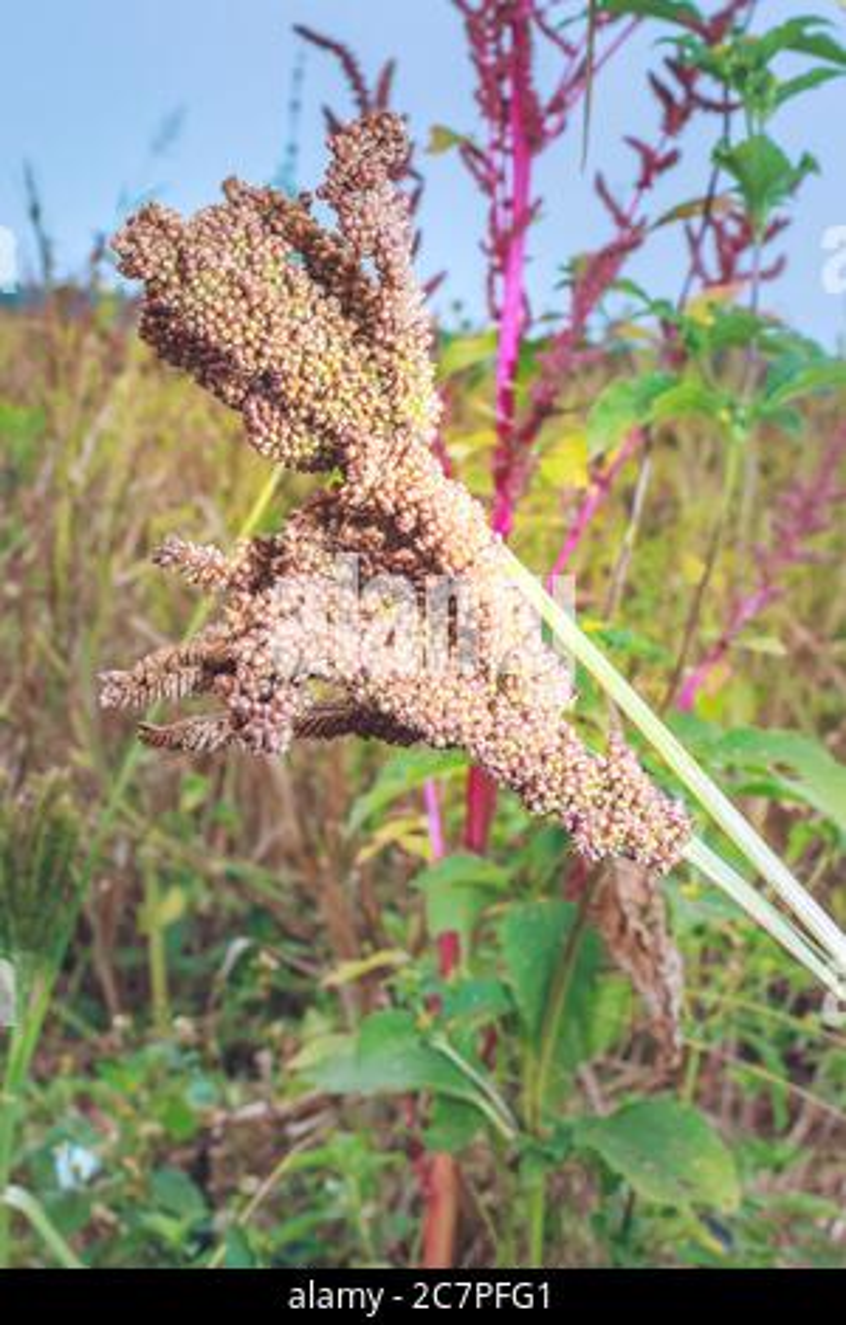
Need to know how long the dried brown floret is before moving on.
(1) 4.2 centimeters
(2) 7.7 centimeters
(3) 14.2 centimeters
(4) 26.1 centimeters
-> 3
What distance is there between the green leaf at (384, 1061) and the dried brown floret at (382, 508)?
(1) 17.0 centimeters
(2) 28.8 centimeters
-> 2
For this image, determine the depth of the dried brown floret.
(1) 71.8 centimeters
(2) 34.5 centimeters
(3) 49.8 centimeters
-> 3
